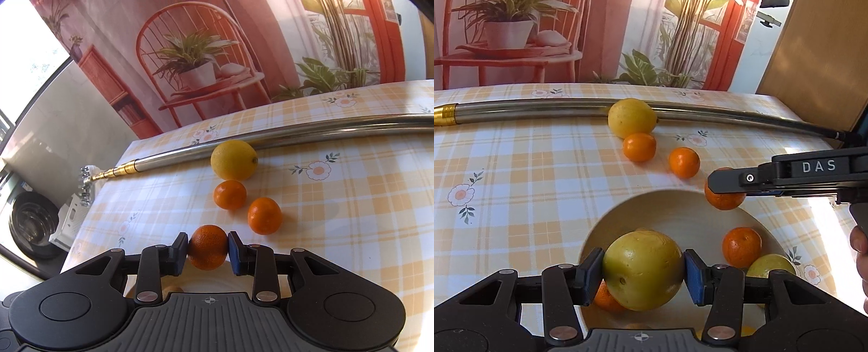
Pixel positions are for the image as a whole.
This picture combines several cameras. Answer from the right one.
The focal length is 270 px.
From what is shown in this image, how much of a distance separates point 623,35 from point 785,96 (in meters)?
0.493

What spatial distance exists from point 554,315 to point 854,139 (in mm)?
844

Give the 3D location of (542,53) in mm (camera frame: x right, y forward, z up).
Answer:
(-298, 651, 346)

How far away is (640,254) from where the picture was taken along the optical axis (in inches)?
4.71

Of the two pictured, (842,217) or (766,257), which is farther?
(842,217)

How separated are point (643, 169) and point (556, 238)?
0.135 meters

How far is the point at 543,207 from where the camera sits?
241 millimetres

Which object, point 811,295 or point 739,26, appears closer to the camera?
point 811,295

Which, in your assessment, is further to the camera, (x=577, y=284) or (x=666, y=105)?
(x=666, y=105)

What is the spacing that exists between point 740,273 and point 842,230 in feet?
1.126

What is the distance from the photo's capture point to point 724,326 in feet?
0.198

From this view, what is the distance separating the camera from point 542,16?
0.577 m

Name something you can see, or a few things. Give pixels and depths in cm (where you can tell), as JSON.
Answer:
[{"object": "pale bowl", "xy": [683, 220], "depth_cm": 26.0}, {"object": "greenish-yellow fruit", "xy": [769, 265]}, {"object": "yellow-green fruit", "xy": [643, 269], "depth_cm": 11.6}]

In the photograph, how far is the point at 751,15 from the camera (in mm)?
694

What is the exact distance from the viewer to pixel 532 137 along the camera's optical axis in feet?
1.024

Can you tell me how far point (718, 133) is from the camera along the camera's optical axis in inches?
16.82

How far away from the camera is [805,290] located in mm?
73

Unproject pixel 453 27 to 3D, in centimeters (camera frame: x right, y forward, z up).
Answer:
(-53.0, 49.9, 41.8)
